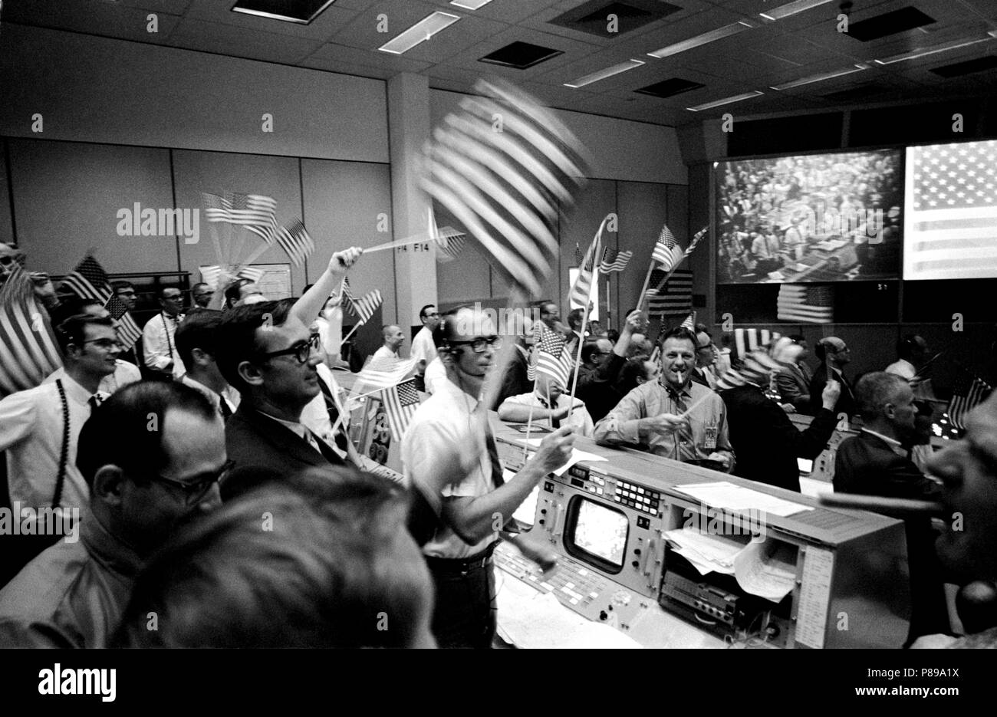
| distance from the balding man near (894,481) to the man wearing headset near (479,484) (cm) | 134 |
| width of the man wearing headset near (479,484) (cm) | 44 |
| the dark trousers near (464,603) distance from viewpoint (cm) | 186 |
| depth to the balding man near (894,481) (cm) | 213 |
